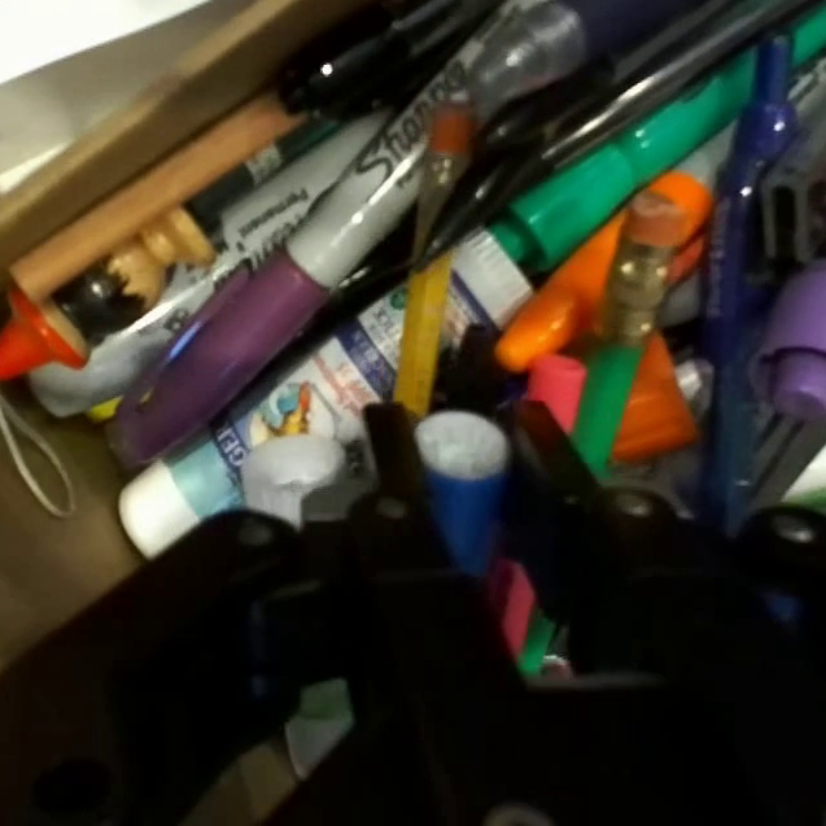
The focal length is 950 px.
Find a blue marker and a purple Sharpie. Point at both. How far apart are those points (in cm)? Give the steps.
Blue marker: pixel (467, 510), depth ≈ 15.3 cm
Purple Sharpie: pixel (227, 359), depth ≈ 17.3 cm
Offset in the image plane ≈ 4.7 cm
Depth offset = 17.3 − 15.3 = 2.0 cm
Distance = √(offset in the image plane² + depth offset²) = √(4.7² + 2.0²) = 5.1 cm
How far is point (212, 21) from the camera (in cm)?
23.1
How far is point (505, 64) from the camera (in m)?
0.126
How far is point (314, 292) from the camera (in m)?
0.169
